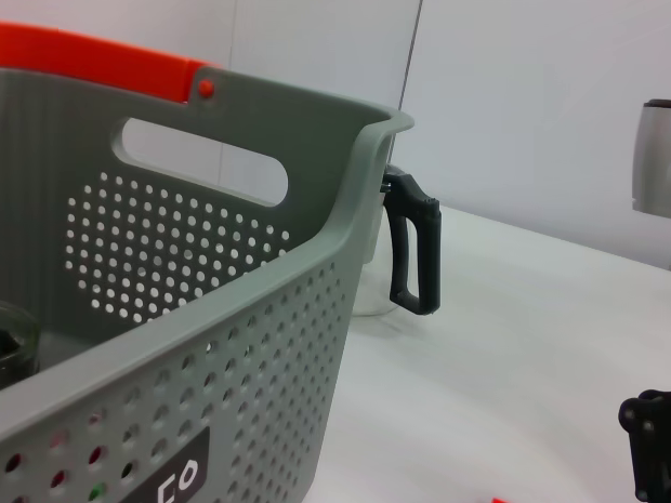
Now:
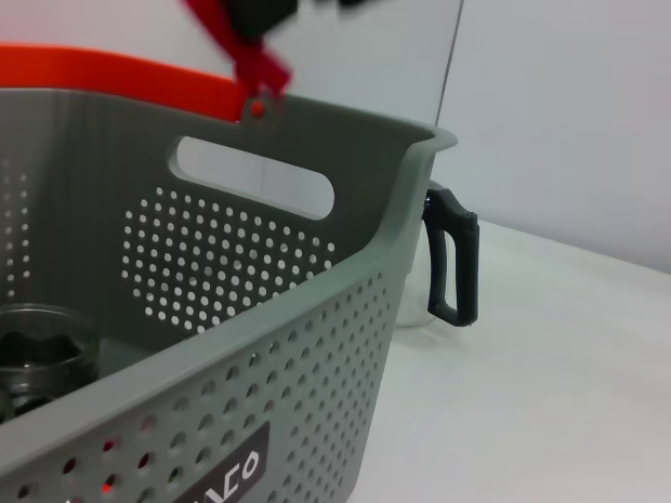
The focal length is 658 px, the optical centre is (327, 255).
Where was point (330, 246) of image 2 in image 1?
[285, 234]
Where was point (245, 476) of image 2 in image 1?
[182, 487]
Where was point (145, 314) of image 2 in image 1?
[92, 306]
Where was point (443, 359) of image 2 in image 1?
[404, 348]
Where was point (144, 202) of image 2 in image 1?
[88, 189]
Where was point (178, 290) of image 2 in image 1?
[125, 281]
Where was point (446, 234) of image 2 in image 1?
[408, 220]
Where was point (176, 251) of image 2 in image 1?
[123, 240]
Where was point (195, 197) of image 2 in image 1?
[142, 183]
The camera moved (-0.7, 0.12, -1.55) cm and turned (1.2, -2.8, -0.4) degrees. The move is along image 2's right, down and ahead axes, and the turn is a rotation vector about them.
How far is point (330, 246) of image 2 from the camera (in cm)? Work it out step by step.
In image 1: (285, 234)
Lens distortion: small
Without the rotation = (285, 234) rotated by (-1.2, 2.8, 0.4) degrees = (317, 248)
Disparity in x = 317 - 330 = -13 px
Pixels from centre = 317 - 327 = -10 px
Depth = (focal length * move right - pixels from centre * move ahead) / disparity = (658 * (-0.7) - (-10) * (-1.55)) / (-13) = (-460.6 - 15.5) / (-13) = -476.1 / (-13) = 36.6 cm
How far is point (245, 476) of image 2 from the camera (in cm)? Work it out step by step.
In image 1: (182, 487)
Lens distortion: small
Without the rotation = (182, 487) rotated by (-1.2, 2.8, 0.4) degrees = (213, 499)
Disparity in x = 213 - 245 = -32 px
Pixels from centre = 213 - 327 = -114 px
Depth = (focal length * move right - pixels from centre * move ahead) / disparity = (658 * (-0.7) - (-114) * (-1.55)) / (-32) = (-460.6 - 176.7) / (-32) = -637.3 / (-32) = 19.9 cm
